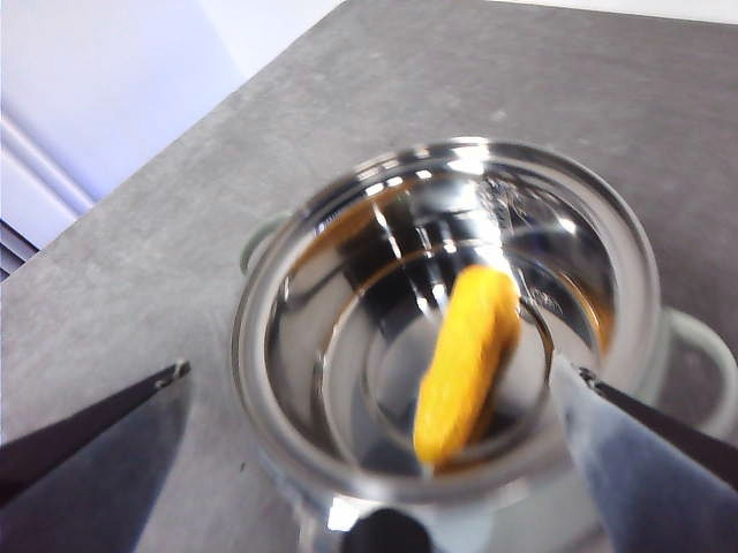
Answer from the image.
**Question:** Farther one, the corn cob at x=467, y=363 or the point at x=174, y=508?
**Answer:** point at x=174, y=508

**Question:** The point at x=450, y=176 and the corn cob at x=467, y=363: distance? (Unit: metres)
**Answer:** 0.128

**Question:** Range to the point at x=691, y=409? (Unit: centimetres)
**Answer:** 33.1

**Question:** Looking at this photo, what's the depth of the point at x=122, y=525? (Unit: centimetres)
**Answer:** 9.9

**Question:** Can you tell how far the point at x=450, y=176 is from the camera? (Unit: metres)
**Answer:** 0.354

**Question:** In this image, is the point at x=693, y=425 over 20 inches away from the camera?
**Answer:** No

